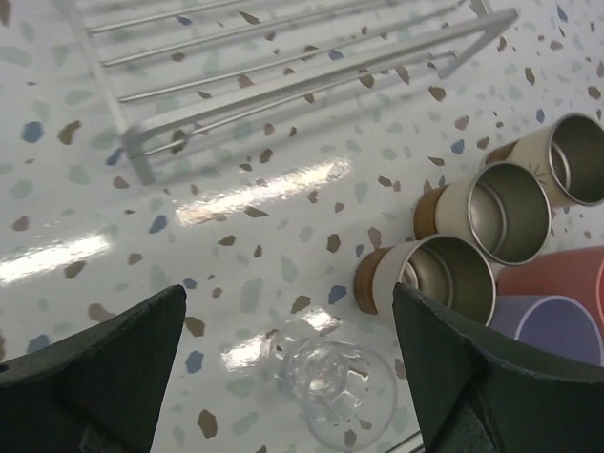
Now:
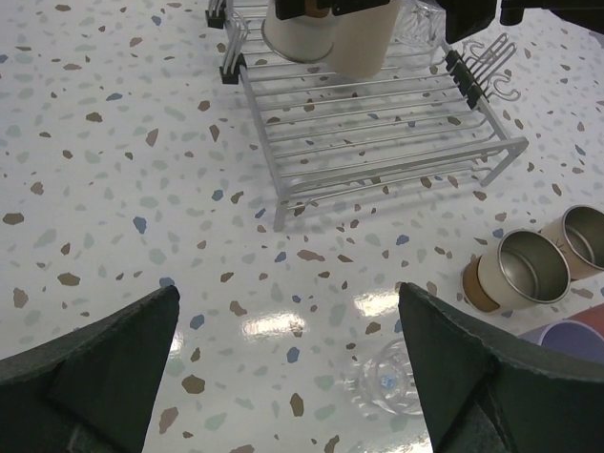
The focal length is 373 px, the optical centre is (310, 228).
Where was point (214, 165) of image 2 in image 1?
[14, 76]
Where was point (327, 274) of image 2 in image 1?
[232, 239]
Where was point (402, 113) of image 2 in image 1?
out of view
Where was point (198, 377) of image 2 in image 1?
hidden
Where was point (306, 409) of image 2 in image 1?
[221, 426]
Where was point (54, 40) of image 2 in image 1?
out of view
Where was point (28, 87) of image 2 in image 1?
out of view
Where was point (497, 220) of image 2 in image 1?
[457, 128]
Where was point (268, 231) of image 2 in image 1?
[133, 185]
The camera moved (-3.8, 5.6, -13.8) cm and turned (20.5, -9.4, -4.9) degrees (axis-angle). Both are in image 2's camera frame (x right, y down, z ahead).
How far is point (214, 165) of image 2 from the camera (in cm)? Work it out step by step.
In image 1: (14, 76)
Lens distortion: small
With the camera's turn undone = (14, 76) rotated by (-20.5, 9.4, 4.9) degrees = (127, 207)
Parallax in x = 127 − 214 = -87 px
Pixels from centre = 127 − 310 = -183 px
Depth = (focal length × move right − pixels from centre × move ahead) / parallax = (373 × (-3.8) − (-183) × (-13.8)) / (-87) = (-1417.4 − 2525.4) / (-87) = -3942.8 / (-87) = 45.3 cm
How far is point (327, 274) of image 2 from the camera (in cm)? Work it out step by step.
In image 1: (232, 239)
Lens distortion: small
With the camera's turn undone = (232, 239) rotated by (-20.5, 9.4, 4.9) degrees = (285, 374)
Parallax in y = 374 − 274 = 100 px
Pixels from centre = 374 − 228 = 146 px
Depth = (focal length × move down − pixels from centre × move ahead) / parallax = (373 × 5.6 − 146 × (-13.8)) / 100 = (2088.8 − (-2014.8)) / 100 = 4103.6 / 100 = 41.0 cm
